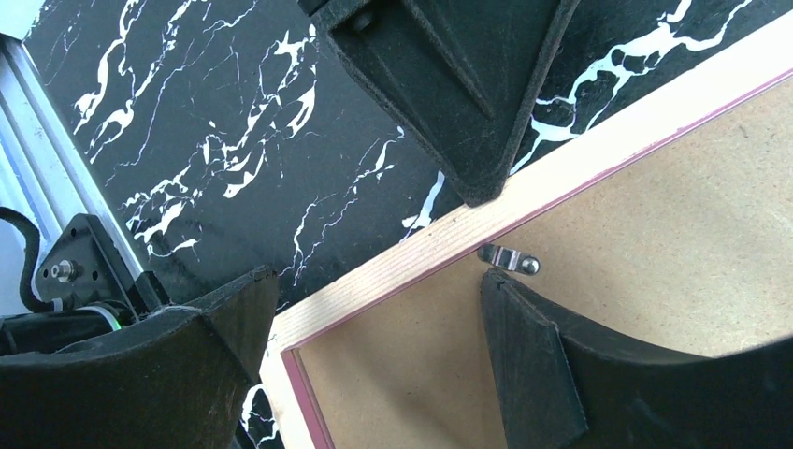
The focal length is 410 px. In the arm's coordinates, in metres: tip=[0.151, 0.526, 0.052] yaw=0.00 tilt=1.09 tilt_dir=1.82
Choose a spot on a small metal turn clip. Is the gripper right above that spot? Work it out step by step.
Small metal turn clip: pixel (499, 256)
Where the gripper would land: (389, 277)
Error right in the picture: about 0.042 m
Error up in the picture: about 0.007 m
Picture right, in the arm's axes = (cos(yaw), sin(yaw)) = (cos(0.00), sin(0.00)) = (1.000, 0.000)
Picture up, in the arm's axes = (-sin(yaw), cos(yaw)) = (0.000, 1.000)
Move = error right * picture right + error up * picture up = 0.042 * (1.000, 0.000) + 0.007 * (0.000, 1.000) = (0.042, 0.007) m
Target = tip + move = (0.151, 0.526) + (0.042, 0.007) = (0.193, 0.533) m
Distance to move = sqrt(0.042^2 + 0.007^2) = 0.043 m
Lined up (within 0.02 m)? 0.043 >= 0.02, so no
